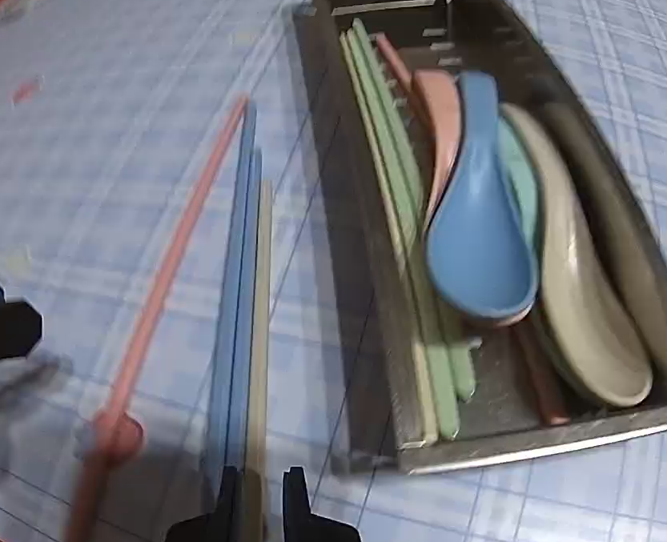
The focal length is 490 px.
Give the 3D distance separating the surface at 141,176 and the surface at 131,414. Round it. 5 in
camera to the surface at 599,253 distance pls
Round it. 7 in
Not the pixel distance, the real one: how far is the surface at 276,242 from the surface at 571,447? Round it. 5 in
